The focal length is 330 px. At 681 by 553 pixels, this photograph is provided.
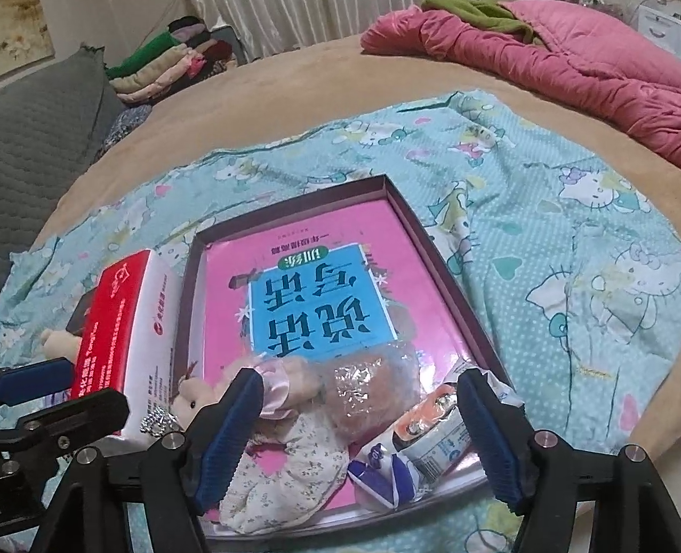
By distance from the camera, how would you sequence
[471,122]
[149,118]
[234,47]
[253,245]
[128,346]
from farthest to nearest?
[234,47] > [149,118] > [471,122] > [253,245] > [128,346]

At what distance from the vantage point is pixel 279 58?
1.32 m

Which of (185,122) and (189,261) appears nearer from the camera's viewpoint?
(189,261)

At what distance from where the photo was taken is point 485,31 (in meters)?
0.68

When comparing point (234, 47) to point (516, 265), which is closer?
point (516, 265)

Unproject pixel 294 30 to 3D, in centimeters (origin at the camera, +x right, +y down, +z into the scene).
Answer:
(-42.3, -203.7, 215.8)

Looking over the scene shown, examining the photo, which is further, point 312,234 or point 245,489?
point 312,234

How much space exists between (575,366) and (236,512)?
0.25 metres

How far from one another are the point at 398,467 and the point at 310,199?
28.4 cm

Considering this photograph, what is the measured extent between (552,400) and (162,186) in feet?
2.23

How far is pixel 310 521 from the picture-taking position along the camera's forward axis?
0.16 meters

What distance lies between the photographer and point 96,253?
1.594ft

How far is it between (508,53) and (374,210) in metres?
0.60

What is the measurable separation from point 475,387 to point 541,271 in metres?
0.20

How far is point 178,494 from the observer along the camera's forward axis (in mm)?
57

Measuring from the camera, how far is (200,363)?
269 millimetres

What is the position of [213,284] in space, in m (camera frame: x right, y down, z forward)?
(-0.134, 0.008, 0.329)

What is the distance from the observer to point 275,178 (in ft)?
1.55

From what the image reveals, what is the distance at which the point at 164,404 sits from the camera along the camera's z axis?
0.675 ft

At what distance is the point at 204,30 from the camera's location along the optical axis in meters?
1.84

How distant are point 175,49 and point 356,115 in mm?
1625

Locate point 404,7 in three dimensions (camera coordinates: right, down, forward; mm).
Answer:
(510, -2393, 2156)

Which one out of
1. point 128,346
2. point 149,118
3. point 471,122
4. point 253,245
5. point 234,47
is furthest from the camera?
point 234,47
